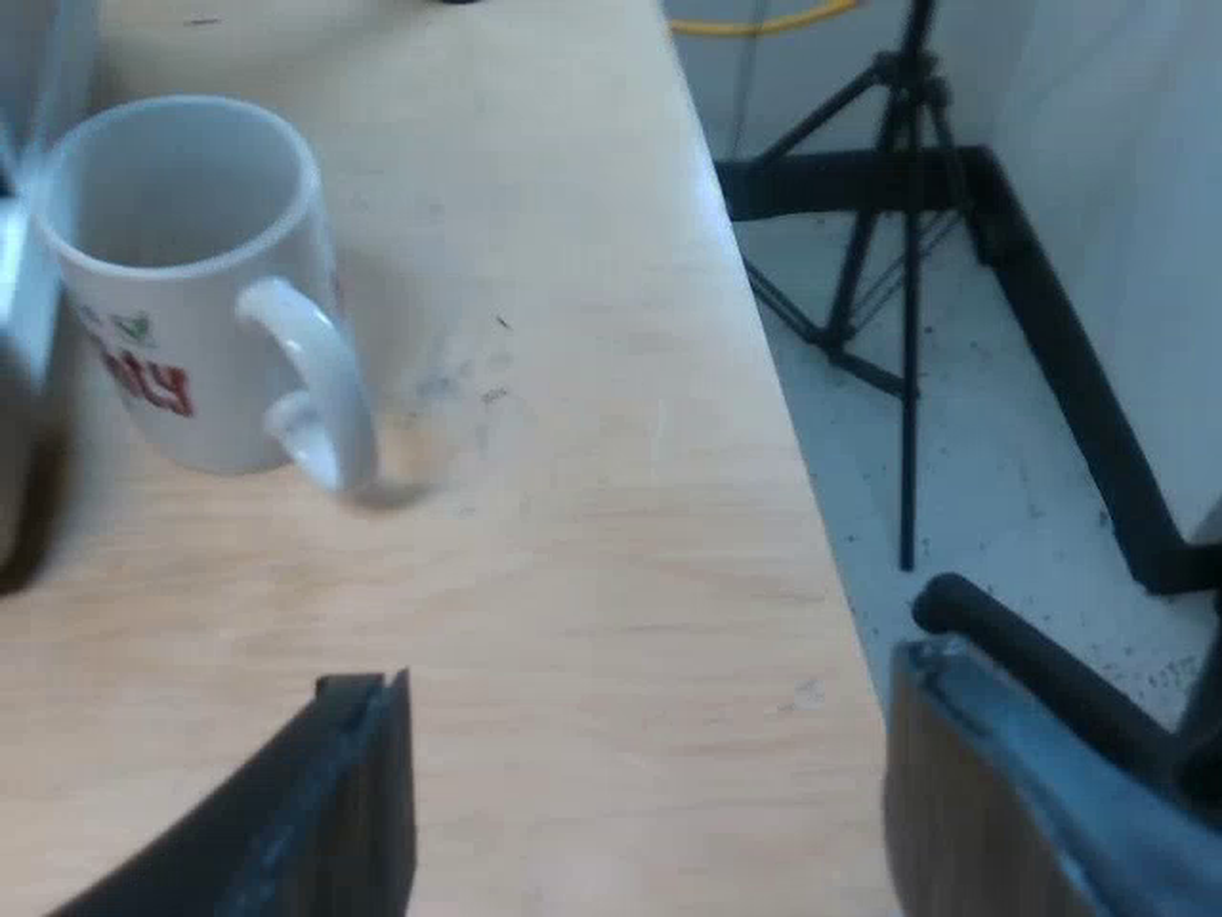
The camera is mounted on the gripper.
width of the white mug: 7.5 centimeters.
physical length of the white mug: 12.3 centimeters.
